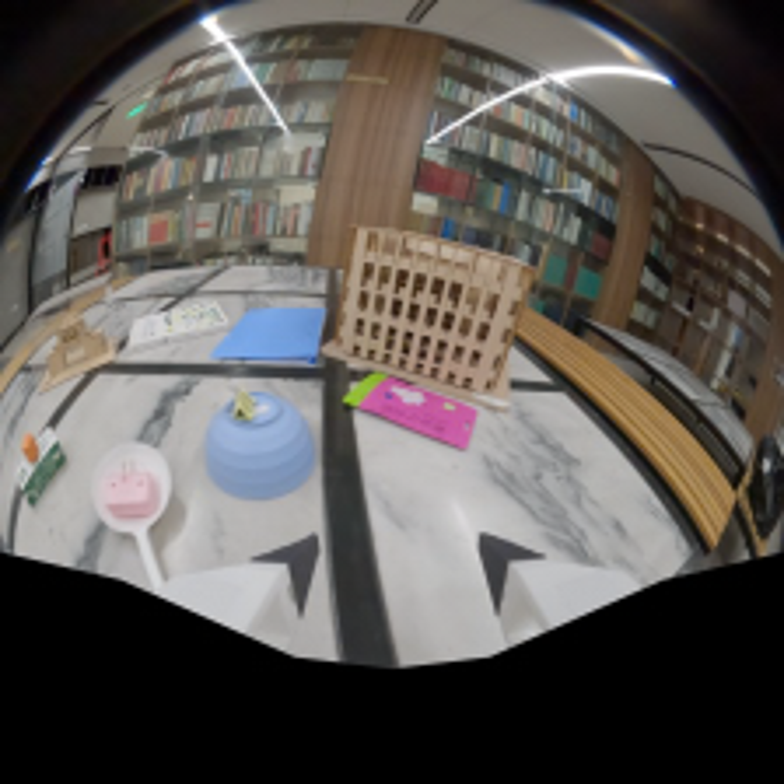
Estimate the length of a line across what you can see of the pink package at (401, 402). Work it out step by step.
Physical span: about 20.7 cm
Endpoints: (355, 385), (469, 429)
Span in pixels = sqrt((469 - 355)^2 + (429 - 385)^2) = 122 px
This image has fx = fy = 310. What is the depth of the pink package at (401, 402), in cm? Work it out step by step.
Depth = focal length * physical span / span in pixels = 310 * 20.7 / 122 = 52.6 cm
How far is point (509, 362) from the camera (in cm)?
79.3
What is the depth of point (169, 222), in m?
1.61
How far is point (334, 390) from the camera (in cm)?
52.8
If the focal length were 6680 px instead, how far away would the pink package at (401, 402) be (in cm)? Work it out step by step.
Depth = focal length * physical span / span in pixels = 6680 * 20.7 / 122 = 1133.4 cm
